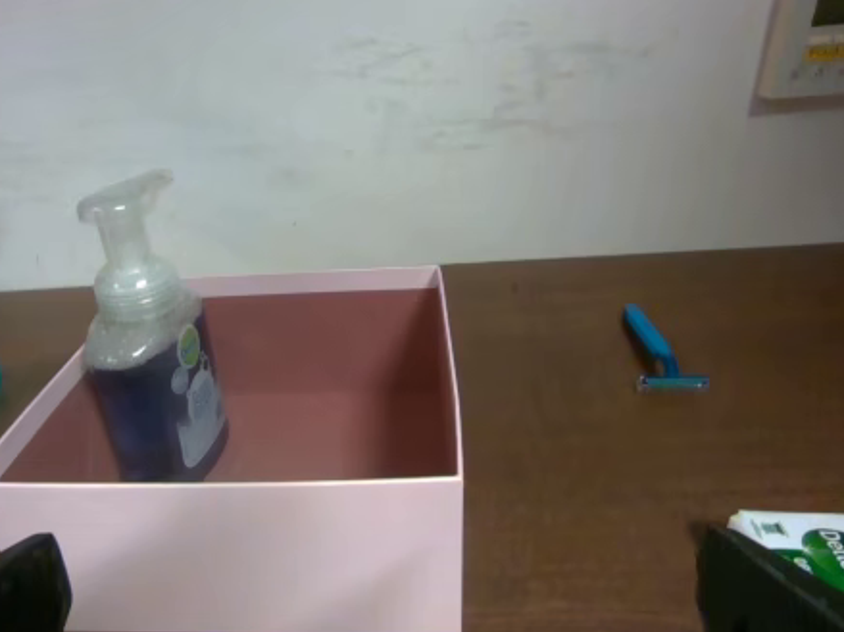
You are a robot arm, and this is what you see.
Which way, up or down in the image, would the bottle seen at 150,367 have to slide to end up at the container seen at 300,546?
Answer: Down.
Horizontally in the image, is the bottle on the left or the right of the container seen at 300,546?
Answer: Left.
